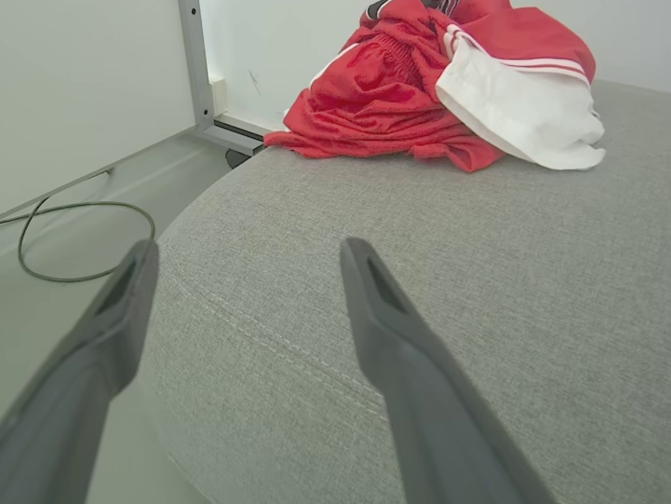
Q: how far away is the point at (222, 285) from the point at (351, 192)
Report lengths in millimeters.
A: 116 mm.
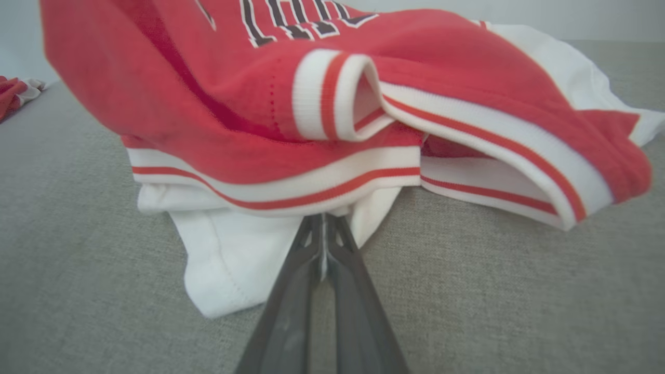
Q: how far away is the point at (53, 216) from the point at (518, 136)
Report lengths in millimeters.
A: 260 mm.
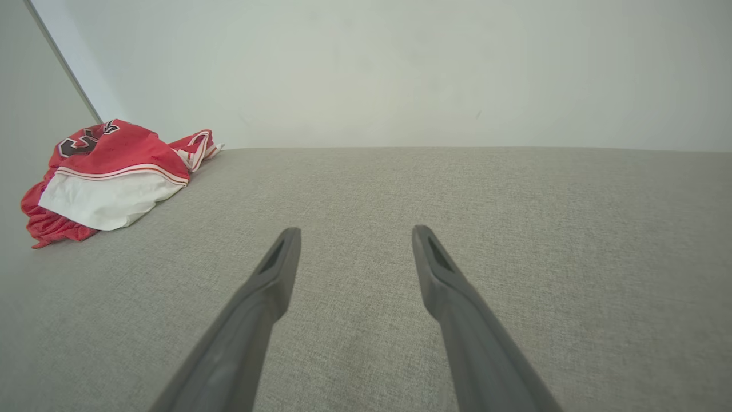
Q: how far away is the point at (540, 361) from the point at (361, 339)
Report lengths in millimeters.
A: 98 mm.
